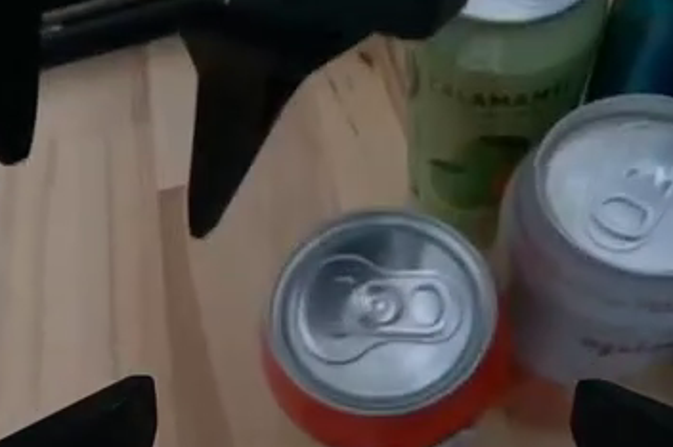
### Seen from the wrist camera, is moving the white can located at column 641, row 193 toward the silver-topped can located at column 385, row 365 a move to the right or to the left?
Left

### For reaching the silver-topped can located at column 385, row 365, does the white can located at column 641, row 193 go up or down in the picture?
Down

### Will moving the gripper forward by 0.02 metres undershoot the silver-topped can located at column 385, row 365 at the fingertips?
Yes

